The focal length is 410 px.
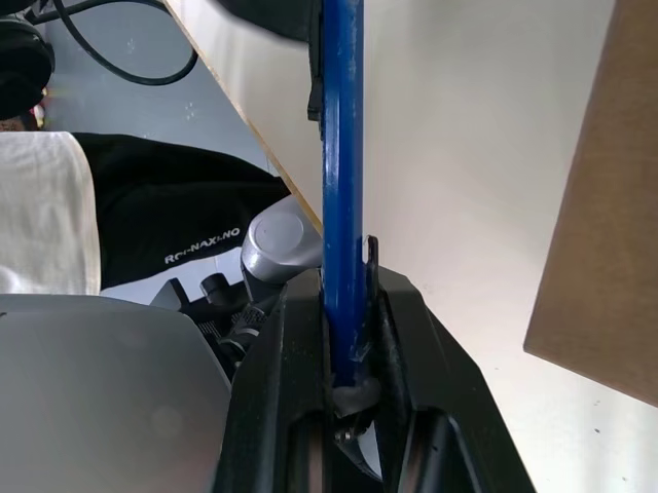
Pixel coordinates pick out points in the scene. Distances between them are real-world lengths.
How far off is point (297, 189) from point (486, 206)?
108 millimetres

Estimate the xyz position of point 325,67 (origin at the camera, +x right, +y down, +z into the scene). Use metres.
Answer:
(0.001, -0.032, 0.073)

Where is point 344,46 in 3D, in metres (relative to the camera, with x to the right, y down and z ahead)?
(0.004, -0.035, 0.072)

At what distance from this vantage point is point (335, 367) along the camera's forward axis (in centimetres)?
7.5

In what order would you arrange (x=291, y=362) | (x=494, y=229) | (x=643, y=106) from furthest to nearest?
(x=494, y=229)
(x=643, y=106)
(x=291, y=362)

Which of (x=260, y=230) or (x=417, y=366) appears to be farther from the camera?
(x=260, y=230)

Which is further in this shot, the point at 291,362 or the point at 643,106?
the point at 643,106

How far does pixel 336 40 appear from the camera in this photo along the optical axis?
7.2 cm

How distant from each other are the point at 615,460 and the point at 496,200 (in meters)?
0.11

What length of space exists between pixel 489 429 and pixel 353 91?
0.194 ft

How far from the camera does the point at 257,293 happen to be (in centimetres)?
39.1

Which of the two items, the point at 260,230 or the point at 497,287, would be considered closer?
the point at 497,287

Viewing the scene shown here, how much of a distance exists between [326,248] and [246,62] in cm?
23.0

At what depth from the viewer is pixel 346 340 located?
0.244 ft

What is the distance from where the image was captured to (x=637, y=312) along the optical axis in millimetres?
88

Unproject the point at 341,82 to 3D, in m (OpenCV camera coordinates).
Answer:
(0.004, -0.029, 0.072)

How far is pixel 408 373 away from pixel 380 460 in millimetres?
21

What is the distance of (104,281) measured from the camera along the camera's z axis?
631mm

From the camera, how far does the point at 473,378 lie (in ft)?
0.21

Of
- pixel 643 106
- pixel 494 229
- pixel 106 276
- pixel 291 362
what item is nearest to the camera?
pixel 291 362

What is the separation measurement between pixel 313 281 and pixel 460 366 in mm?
32

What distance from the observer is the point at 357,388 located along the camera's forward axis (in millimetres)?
73

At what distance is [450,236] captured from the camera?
0.18 m
